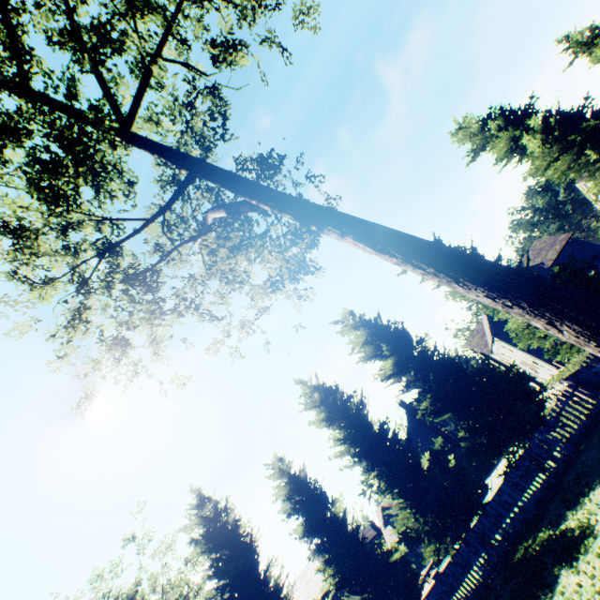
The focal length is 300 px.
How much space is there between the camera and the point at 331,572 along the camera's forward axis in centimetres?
1427

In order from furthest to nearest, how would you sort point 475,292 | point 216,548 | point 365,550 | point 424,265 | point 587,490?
point 216,548, point 365,550, point 587,490, point 424,265, point 475,292

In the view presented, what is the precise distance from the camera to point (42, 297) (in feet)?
32.9

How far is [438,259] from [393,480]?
45.8ft

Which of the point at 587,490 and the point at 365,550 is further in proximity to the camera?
the point at 365,550

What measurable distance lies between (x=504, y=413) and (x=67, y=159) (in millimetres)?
19867

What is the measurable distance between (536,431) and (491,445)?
6.11 ft

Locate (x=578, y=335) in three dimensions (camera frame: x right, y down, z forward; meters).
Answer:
(3.38, 0.43, 3.64)

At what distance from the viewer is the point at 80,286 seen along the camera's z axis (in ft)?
36.3

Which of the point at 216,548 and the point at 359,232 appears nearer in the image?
the point at 359,232

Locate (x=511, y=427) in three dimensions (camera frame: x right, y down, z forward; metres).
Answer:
(8.97, 5.43, 12.73)

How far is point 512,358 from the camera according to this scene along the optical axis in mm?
40375

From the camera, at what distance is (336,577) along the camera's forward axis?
14.5m

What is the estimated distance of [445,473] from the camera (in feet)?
44.7

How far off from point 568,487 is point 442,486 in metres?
5.21

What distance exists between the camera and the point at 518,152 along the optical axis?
19766mm

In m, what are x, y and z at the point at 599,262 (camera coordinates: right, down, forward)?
(41.19, -5.09, 41.25)

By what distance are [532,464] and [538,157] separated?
680 inches

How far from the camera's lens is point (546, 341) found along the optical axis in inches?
634

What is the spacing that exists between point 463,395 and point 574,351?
5.29 meters

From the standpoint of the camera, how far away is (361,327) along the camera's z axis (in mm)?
17453

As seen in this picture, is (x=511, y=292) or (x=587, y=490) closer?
(x=511, y=292)

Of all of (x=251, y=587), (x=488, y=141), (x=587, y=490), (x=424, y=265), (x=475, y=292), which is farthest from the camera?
(x=488, y=141)
